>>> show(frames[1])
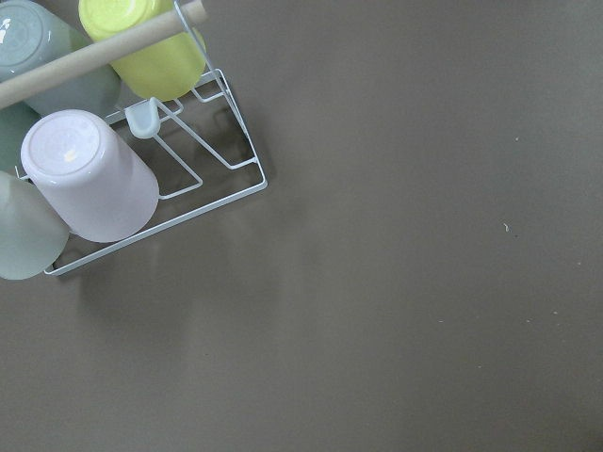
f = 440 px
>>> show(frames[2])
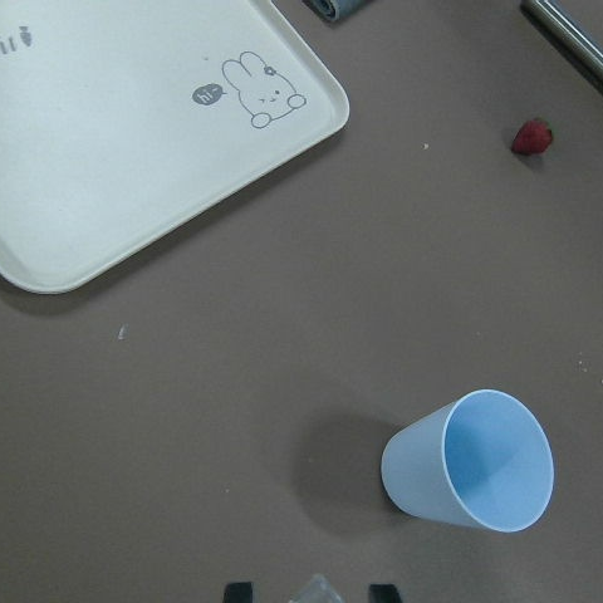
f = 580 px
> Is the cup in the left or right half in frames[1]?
Left
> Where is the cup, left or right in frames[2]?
Right
